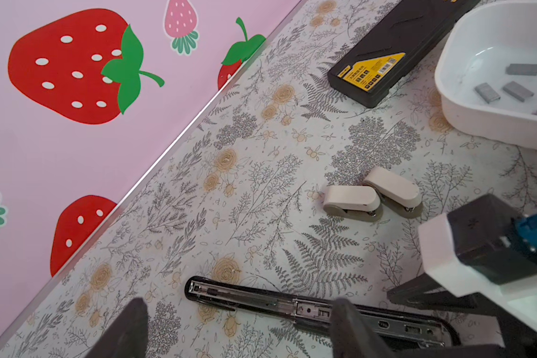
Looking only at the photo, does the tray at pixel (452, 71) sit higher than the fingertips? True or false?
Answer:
true
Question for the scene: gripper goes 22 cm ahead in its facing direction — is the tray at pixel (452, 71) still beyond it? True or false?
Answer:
true
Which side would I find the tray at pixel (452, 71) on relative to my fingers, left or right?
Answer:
right
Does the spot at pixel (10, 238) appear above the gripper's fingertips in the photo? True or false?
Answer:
true
